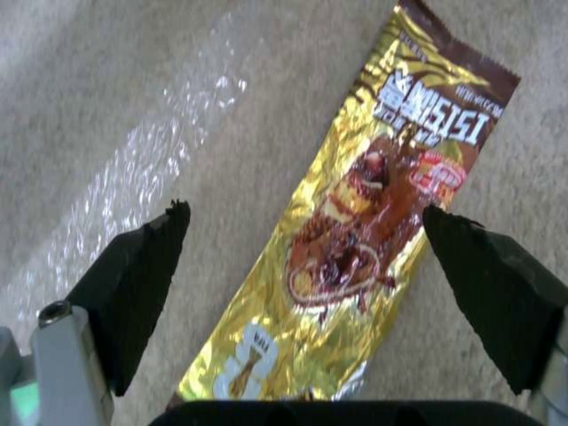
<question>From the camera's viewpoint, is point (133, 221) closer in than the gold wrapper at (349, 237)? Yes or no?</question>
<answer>no</answer>
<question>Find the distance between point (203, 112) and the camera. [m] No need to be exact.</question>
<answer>Looks like 0.19 m.</answer>
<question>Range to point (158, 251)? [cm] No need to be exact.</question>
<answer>Maybe 10 cm.</answer>
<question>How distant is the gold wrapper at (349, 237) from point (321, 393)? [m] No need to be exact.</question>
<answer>Around 0.06 m, point to point.</answer>
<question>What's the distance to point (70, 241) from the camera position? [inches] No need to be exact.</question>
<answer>Estimated at 7 in.</answer>
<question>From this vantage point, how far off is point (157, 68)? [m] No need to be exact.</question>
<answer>The camera is 0.21 m from point (157, 68).</answer>
